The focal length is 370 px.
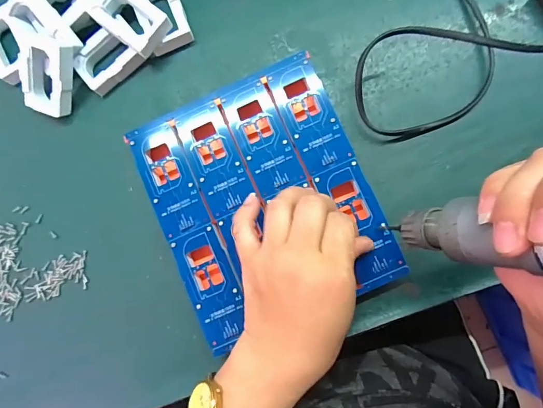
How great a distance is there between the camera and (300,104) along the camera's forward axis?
29.3 centimetres

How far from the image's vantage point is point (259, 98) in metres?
0.30

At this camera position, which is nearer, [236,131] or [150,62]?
[236,131]

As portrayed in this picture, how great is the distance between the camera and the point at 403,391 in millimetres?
303

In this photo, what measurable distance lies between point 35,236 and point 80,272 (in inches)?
2.02

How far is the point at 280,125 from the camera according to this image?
0.961 feet

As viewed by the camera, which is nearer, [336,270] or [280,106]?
[336,270]

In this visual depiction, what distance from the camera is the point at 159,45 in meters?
0.32

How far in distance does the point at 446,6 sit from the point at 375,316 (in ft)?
0.85

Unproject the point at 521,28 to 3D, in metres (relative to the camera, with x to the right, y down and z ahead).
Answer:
(0.203, -0.142, 0.305)

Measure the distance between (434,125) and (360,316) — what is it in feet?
0.53

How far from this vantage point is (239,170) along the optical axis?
0.958 feet

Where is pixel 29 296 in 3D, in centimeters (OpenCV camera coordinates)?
(-20.6, 7.9, 31.9)

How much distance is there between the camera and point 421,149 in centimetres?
30.2

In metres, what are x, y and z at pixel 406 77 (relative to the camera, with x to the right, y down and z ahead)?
(0.111, -0.104, 0.308)

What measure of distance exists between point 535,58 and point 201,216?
29.3 centimetres

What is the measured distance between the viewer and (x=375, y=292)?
0.29 m

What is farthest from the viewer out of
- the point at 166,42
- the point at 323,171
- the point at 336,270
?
the point at 166,42

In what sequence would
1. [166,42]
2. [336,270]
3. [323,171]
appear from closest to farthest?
[336,270]
[323,171]
[166,42]

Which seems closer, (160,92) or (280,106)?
(280,106)

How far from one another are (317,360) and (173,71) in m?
0.27

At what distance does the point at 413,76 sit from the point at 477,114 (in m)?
0.06

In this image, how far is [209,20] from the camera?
33.1cm
